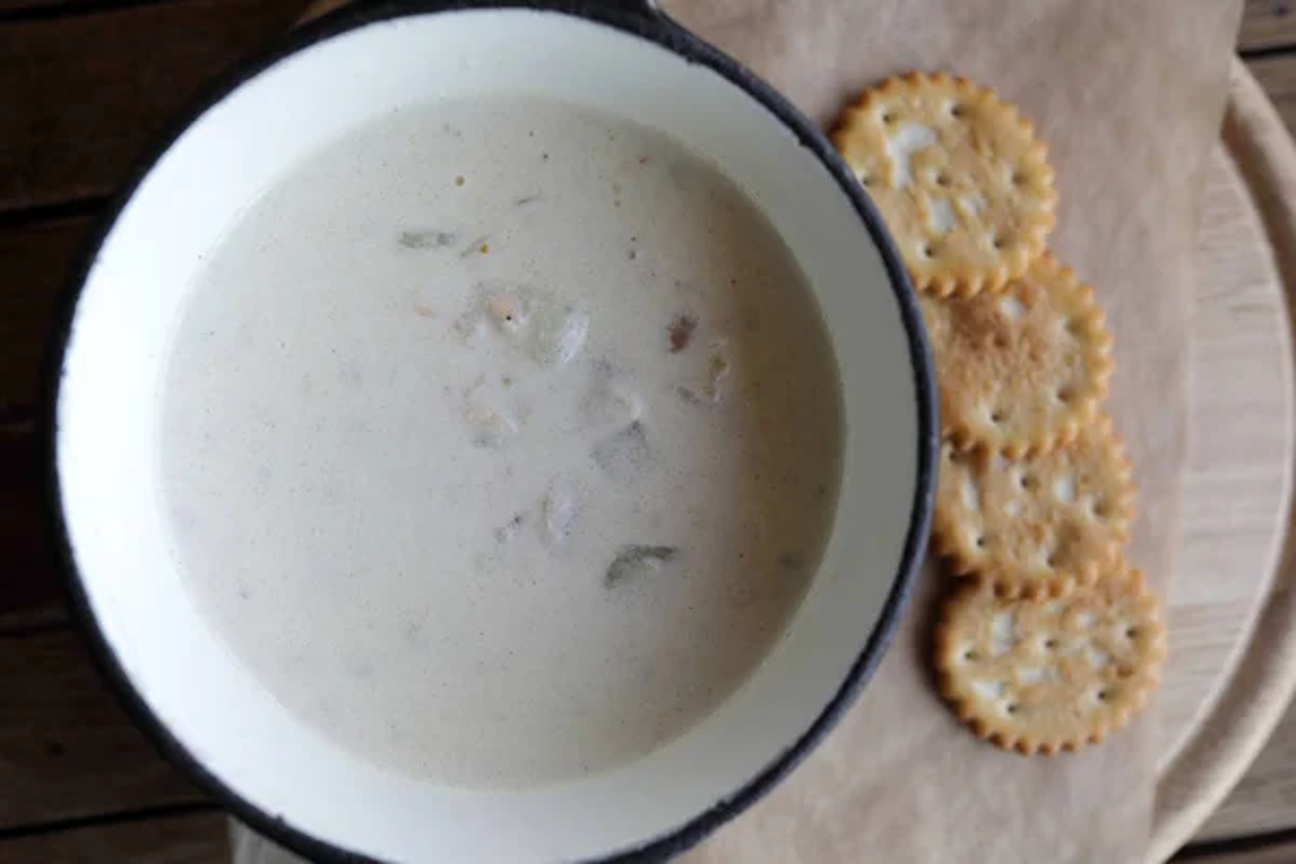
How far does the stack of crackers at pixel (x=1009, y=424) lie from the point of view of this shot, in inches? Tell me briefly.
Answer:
Estimated at 16.0 inches.
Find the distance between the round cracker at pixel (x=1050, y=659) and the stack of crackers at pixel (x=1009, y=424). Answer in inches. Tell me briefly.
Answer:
That's roughly 2.0 inches.
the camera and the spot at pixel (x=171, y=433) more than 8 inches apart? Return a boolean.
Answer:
true
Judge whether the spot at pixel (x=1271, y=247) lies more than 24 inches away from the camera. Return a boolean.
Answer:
false
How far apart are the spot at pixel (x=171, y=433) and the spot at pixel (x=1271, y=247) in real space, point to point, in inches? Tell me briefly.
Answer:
Just about 9.1 inches.
